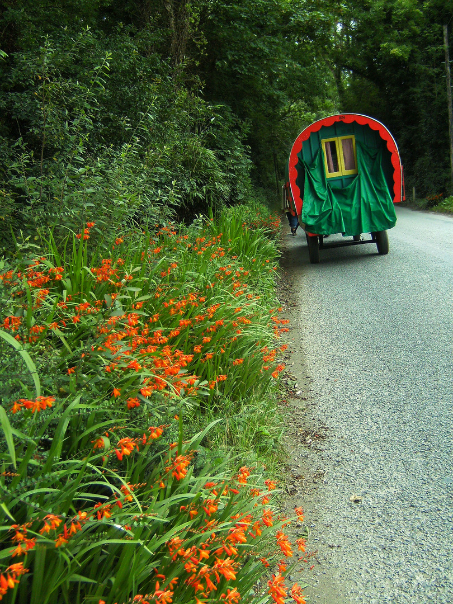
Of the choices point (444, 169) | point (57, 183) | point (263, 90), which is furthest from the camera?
point (444, 169)

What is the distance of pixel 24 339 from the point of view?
2285mm

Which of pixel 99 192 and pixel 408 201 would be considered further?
pixel 408 201

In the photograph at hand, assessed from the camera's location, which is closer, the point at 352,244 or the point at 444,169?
the point at 352,244

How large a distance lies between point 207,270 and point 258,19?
11.0 meters

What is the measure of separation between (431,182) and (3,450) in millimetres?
27513

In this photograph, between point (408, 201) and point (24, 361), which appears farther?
point (408, 201)

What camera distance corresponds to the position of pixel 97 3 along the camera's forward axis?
8773 mm

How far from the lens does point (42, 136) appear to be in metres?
5.00

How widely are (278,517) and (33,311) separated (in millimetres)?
1753

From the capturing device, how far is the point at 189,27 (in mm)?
10812

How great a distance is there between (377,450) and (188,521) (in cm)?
173

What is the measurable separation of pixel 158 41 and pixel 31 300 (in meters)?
8.82

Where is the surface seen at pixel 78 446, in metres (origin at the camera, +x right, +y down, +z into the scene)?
(-0.66, 0.65, 2.06)

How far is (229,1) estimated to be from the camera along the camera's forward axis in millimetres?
12375

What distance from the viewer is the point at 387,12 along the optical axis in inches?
1003

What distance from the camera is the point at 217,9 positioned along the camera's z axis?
12.2 metres

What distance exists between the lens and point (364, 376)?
13.8 feet

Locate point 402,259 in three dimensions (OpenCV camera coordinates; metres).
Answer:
(3.36, -0.80, 8.77)

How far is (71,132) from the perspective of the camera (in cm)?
567

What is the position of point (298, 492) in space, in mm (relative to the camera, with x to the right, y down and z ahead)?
(431, 1143, 2770)

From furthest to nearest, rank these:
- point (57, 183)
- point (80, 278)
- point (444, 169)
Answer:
point (444, 169) → point (57, 183) → point (80, 278)

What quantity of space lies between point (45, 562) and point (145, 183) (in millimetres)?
4128
